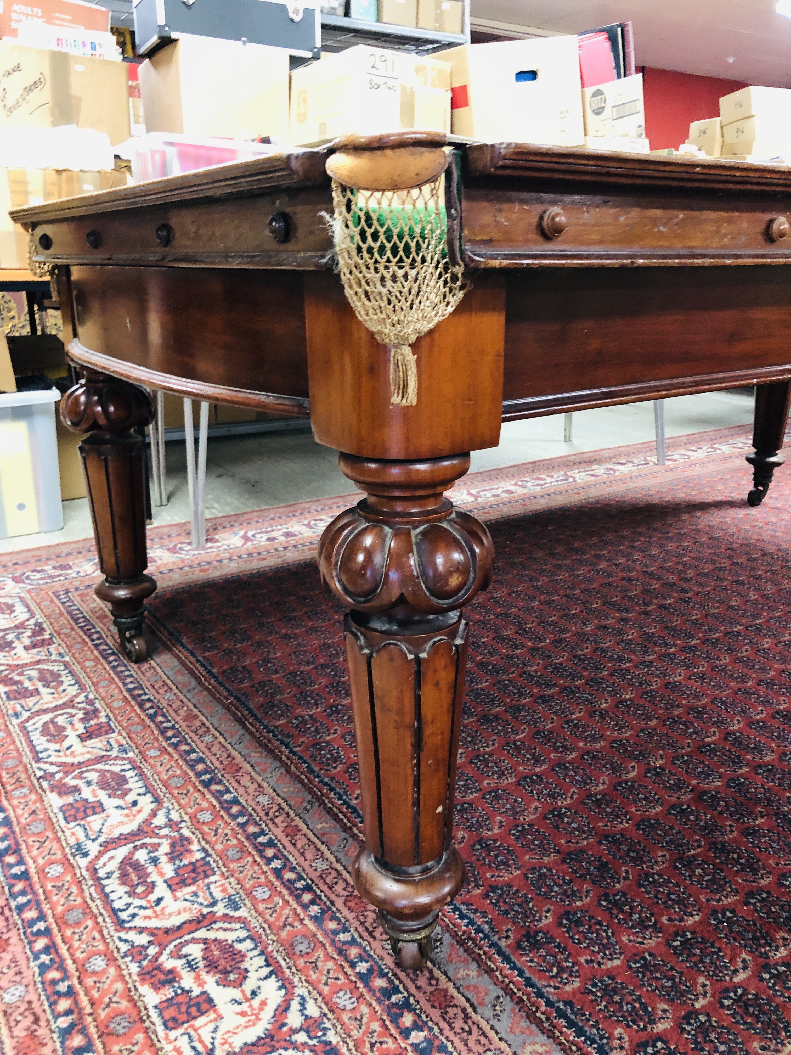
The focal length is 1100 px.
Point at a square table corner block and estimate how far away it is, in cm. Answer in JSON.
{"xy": [440, 377], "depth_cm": 111.6}
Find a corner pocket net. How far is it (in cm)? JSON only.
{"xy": [396, 270], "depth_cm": 105.2}
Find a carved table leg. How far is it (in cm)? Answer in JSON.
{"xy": [407, 678], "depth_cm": 119.0}
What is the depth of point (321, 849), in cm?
150.3
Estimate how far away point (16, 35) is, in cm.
297.3
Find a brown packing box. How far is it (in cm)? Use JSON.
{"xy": [215, 89], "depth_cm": 280.6}
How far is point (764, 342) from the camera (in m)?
1.454
